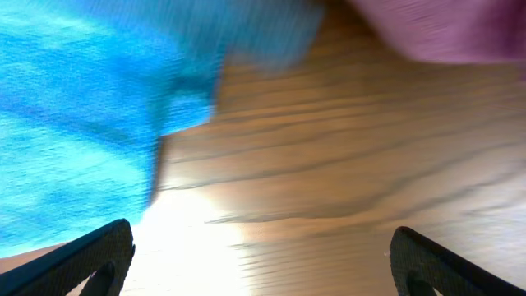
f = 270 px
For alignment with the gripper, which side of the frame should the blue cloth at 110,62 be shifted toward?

right

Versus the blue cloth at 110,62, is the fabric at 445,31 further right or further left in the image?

right

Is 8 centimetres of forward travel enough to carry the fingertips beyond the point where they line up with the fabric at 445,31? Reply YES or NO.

YES

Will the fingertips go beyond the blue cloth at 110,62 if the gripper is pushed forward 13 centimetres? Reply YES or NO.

YES

